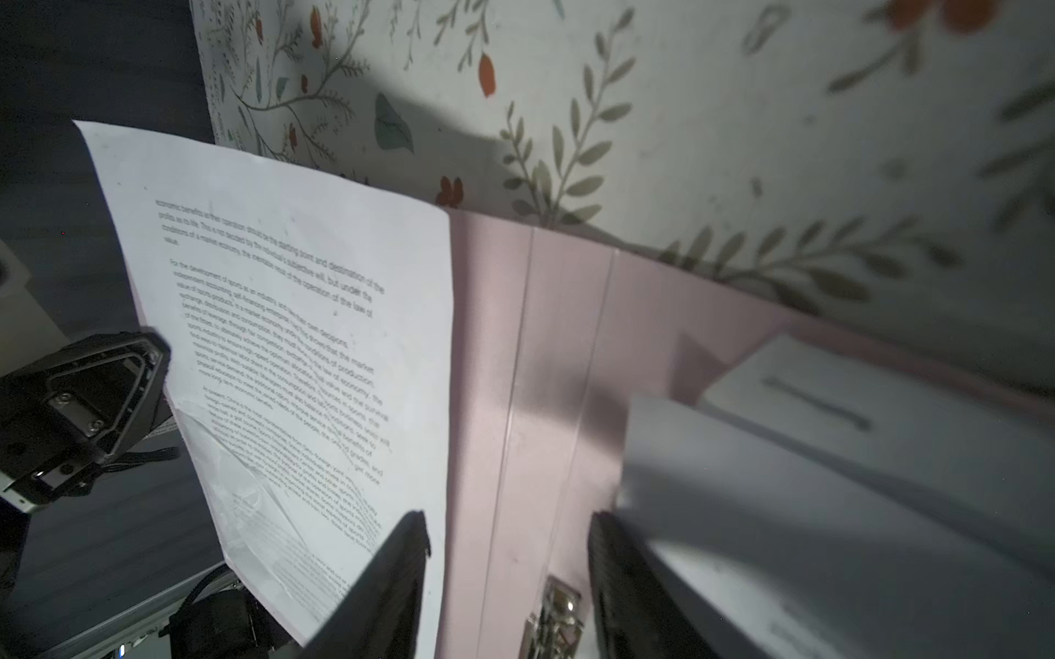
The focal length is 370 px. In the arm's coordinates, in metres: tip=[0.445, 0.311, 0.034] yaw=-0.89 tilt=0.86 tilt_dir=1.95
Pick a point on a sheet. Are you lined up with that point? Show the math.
Sheet: at (291, 268)
Spot straight below the gripper: (547, 501)
Offset right in the picture: about -0.110 m
Offset up in the picture: about 0.055 m
Picture right, in the arm's axes = (cos(yaw), sin(yaw)) = (cos(-0.89), sin(-0.89)) = (0.629, -0.777)
Picture up, in the arm's axes = (-sin(yaw), cos(yaw)) = (0.777, 0.629)
Move = offset right * picture right + offset up * picture up = -0.110 * (0.629, -0.777) + 0.055 * (0.777, 0.629) = (-0.026, 0.120) m
Goal = tip + move = (0.445, 0.311) + (-0.026, 0.120) = (0.419, 0.431) m
Distance to move = sqrt((-0.026)^2 + 0.120^2) = 0.123 m
Lined up (within 0.02 m)? 0.123 >= 0.02, so no
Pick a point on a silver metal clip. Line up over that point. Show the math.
Silver metal clip: at (554, 625)
Spot straight below the gripper: (547, 501)
Offset right in the picture: about 0.004 m
Offset up in the picture: about -0.040 m
Picture right, in the arm's axes = (cos(yaw), sin(yaw)) = (cos(-0.89), sin(-0.89)) = (0.629, -0.777)
Picture up, in the arm's axes = (-sin(yaw), cos(yaw)) = (0.777, 0.629)
Move = offset right * picture right + offset up * picture up = 0.004 * (0.629, -0.777) + (-0.040) * (0.777, 0.629) = (-0.029, -0.028) m
Goal = tip + move = (0.445, 0.311) + (-0.029, -0.028) = (0.416, 0.283) m
Distance to move = sqrt((-0.029)^2 + (-0.028)^2) = 0.040 m
Lined up before the move (within 0.02 m)? 0.040 >= 0.02, so no
